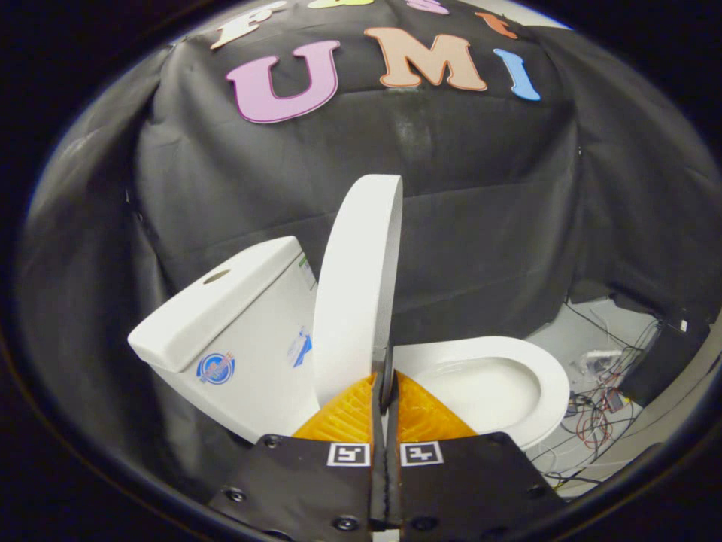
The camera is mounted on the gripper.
[INFO] pixel of the lid: (358, 286)
